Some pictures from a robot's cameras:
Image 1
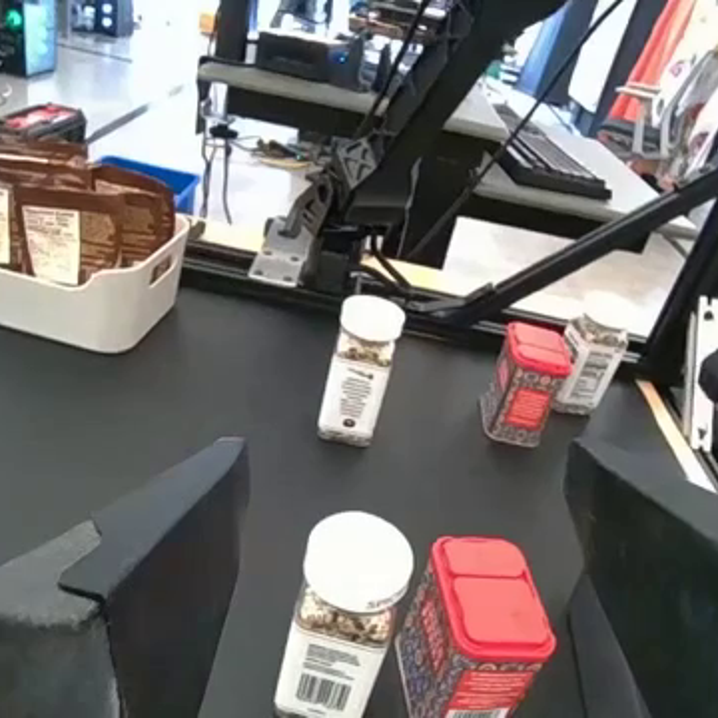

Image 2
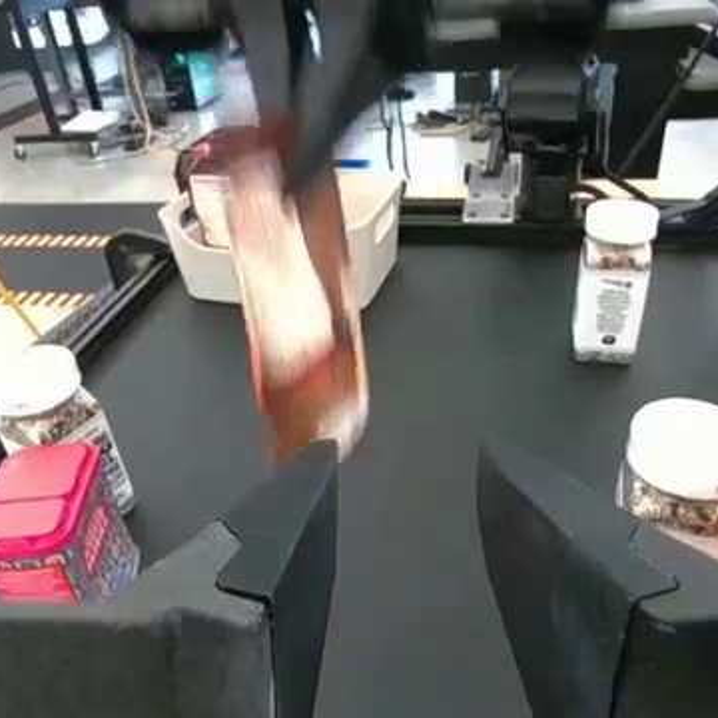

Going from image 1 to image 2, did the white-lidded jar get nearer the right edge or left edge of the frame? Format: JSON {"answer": "right edge"}
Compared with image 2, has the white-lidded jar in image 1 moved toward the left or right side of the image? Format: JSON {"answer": "left"}
